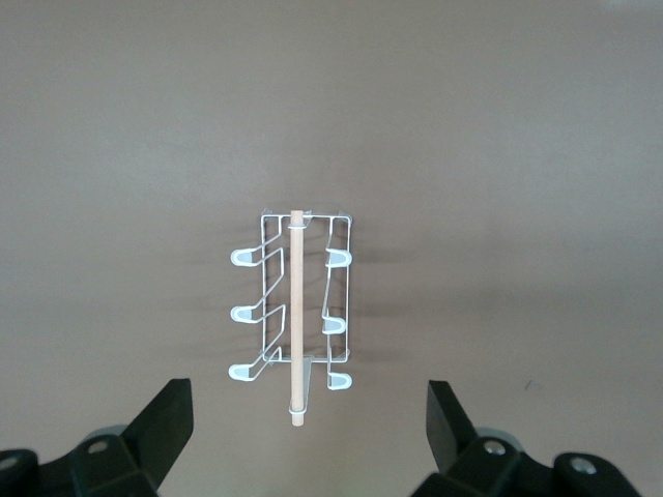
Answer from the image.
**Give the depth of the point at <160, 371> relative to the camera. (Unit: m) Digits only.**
0.644

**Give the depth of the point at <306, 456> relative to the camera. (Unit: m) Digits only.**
0.667

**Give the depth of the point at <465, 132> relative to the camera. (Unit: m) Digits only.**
0.595

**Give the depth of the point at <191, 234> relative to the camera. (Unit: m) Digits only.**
0.614

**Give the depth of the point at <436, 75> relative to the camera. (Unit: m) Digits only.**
0.583

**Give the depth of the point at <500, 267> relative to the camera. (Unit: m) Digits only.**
0.624

